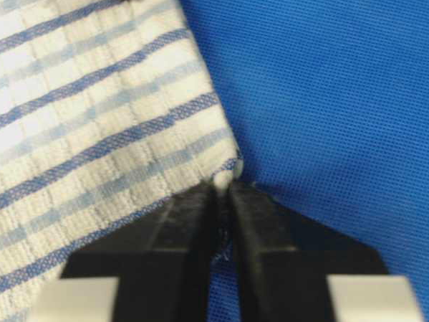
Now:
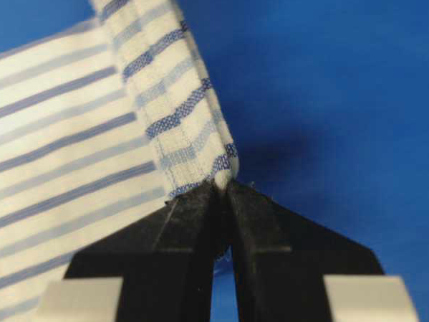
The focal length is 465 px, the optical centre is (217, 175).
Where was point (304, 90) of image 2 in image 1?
[235, 96]
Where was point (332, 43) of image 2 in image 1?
[273, 29]
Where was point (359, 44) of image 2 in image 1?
[309, 30]
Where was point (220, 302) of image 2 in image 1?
out of view
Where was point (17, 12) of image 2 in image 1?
out of view
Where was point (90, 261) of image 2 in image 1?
on the gripper
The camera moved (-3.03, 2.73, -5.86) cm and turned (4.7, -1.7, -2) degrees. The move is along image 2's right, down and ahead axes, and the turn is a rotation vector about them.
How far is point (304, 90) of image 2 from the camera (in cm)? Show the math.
Same point in image 1: (235, 96)
Lens distortion: small
With the camera's turn undone = (235, 96) rotated by (-4.7, 1.7, 2) degrees = (251, 136)
Disparity in x = 251 - 304 = -53 px
Pixels from centre = 251 - 217 = 34 px
Depth = (focal length · move right - pixels from centre · move ahead) / disparity = (465 · (-3.03) - 34 · (-5.86)) / (-53) = (-1408.95 - (-199.24)) / (-53) = -1209.71 / (-53) = 22.8 cm
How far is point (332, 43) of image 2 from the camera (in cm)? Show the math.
Same point in image 1: (273, 29)
Lens distortion: small
With the camera's turn undone = (273, 29) rotated by (-4.7, 1.7, 2) degrees = (290, 72)
Disparity in x = 290 - 332 = -42 px
Pixels from centre = 290 - 217 = 73 px
Depth = (focal length · move right - pixels from centre · move ahead) / disparity = (465 · (-3.03) - 73 · (-5.86)) / (-42) = (-1408.95 - (-427.78)) / (-42) = -981.17 / (-42) = 23.4 cm
